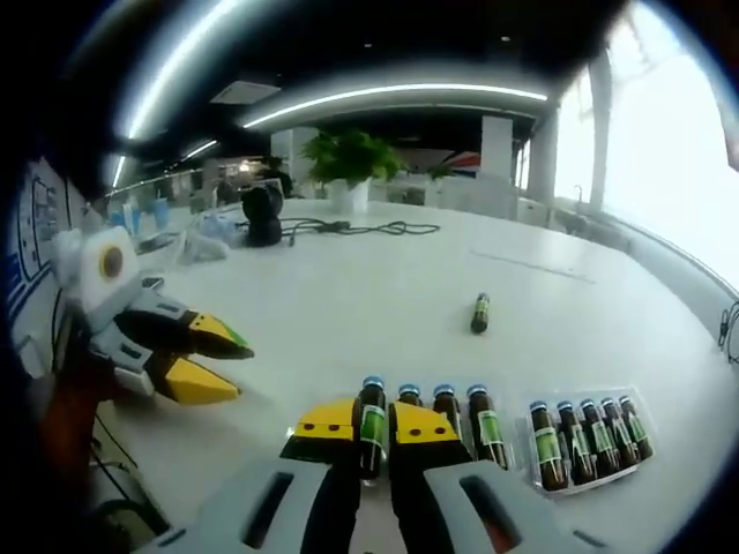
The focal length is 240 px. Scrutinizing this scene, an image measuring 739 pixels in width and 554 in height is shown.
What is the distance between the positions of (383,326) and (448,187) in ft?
4.64

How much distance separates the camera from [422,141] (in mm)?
4415

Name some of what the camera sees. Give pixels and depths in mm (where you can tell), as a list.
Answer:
- clear box (517, 462)
- potted plant (355, 155): 725 mm
- black cable (346, 226)

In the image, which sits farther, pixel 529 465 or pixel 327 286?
pixel 327 286

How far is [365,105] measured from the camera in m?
4.00

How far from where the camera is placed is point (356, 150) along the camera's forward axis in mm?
716

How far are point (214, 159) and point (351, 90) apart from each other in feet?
11.46

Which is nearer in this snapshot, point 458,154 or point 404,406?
point 404,406

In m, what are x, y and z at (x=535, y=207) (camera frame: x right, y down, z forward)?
(1.727, -0.853, 2.256)

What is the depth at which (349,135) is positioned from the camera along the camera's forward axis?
0.71 meters

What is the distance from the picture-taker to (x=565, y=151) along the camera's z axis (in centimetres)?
242.2

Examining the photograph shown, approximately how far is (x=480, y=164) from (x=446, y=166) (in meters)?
0.75

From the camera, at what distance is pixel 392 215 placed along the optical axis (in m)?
0.83

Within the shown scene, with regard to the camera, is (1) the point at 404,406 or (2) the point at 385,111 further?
(2) the point at 385,111

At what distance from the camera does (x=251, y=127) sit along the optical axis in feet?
13.75

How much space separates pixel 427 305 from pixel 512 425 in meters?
0.18

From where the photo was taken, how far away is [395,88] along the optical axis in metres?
3.18

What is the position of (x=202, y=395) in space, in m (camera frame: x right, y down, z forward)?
(-0.106, 0.067, 0.104)
